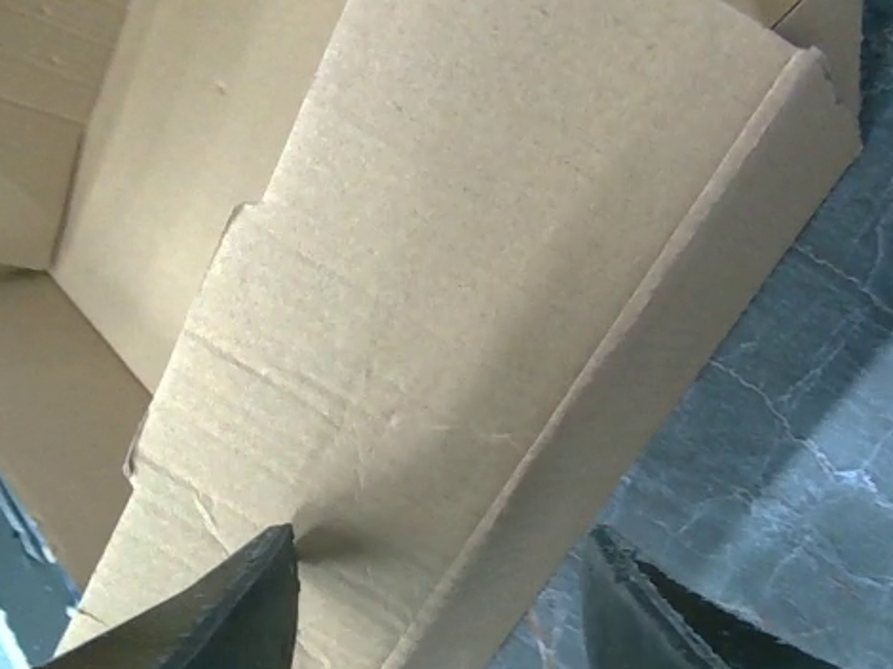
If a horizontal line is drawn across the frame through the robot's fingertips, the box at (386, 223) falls above it.
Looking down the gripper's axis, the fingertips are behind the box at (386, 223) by 0.030 m.
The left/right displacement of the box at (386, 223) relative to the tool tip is 0.008 m left.
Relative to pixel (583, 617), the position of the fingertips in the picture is higher.
